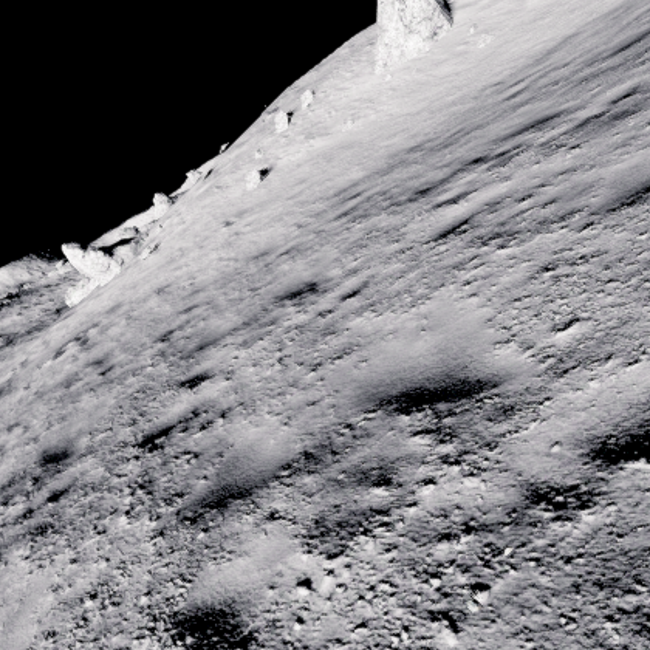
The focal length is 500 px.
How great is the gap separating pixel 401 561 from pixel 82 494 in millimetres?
4290

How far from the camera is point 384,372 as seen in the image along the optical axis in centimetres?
393

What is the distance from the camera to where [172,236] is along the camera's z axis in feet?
61.9

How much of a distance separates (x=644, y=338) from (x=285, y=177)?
1427cm

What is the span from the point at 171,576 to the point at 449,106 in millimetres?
12522

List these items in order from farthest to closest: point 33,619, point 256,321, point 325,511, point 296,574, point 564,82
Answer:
point 564,82 > point 256,321 > point 33,619 > point 325,511 > point 296,574

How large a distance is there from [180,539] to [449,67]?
621 inches

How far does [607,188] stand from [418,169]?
5.25 m

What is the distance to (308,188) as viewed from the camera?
13376mm

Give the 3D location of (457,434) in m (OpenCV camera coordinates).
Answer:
(0.77, 0.64, 2.80)

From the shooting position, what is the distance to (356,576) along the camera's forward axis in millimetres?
2297

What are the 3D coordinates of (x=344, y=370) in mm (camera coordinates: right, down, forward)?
(177, 422, 4379)

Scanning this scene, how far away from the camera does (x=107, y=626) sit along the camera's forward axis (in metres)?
3.04

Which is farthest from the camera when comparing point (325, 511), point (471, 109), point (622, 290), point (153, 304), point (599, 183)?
point (153, 304)

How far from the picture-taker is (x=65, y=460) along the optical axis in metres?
6.45

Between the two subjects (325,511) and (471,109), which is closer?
(325,511)

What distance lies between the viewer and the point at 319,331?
557 cm

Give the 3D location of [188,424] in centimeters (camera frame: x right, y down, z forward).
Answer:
(-148, 110, 533)

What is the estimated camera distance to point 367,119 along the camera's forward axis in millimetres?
15959

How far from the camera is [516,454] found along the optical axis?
7.91 feet

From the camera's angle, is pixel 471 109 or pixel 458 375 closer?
pixel 458 375

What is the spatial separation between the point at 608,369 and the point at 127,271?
2226 cm

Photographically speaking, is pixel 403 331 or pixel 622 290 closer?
pixel 622 290
